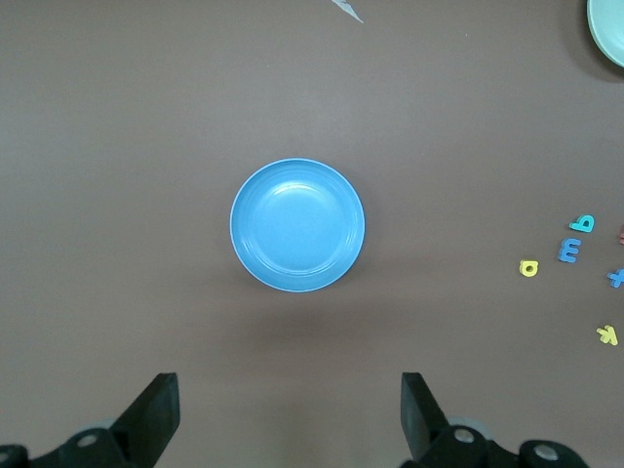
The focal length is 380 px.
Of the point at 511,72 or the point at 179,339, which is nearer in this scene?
the point at 511,72

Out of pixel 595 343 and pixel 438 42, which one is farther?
pixel 595 343

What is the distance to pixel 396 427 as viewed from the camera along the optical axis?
628 mm

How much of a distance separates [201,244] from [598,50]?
0.645 m

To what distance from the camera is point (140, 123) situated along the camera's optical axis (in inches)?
21.80

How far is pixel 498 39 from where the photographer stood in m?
0.534

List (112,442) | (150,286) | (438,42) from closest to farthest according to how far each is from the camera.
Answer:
(112,442) < (438,42) < (150,286)

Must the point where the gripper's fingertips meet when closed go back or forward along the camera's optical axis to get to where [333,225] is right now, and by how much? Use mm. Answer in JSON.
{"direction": "forward", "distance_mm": 406}

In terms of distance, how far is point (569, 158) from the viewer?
56.0 centimetres

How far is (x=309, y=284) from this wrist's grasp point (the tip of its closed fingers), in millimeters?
406

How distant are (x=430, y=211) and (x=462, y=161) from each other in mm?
87

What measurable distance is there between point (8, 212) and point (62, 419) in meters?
0.351

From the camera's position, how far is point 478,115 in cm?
55.1

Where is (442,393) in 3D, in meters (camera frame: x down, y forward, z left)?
(0.255, 0.618, -0.209)

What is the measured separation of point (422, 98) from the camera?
54.8 cm

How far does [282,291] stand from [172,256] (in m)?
0.179

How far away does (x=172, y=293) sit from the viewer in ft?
1.947

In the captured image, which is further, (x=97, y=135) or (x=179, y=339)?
(x=179, y=339)

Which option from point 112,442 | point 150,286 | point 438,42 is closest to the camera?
point 112,442

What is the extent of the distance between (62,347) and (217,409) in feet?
0.889

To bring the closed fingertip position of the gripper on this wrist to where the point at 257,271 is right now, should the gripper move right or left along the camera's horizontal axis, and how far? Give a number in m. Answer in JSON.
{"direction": "left", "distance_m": 0.075}

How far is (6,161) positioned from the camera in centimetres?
56.3

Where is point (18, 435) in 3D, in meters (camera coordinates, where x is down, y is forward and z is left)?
(0.331, 0.631, 0.498)

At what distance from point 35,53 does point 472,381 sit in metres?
0.831

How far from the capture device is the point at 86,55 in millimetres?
539

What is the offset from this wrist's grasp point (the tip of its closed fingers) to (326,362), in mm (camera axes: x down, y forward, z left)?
(138, 446, -28)

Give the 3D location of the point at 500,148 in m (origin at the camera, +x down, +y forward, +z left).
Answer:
(-0.133, 0.558, -0.276)
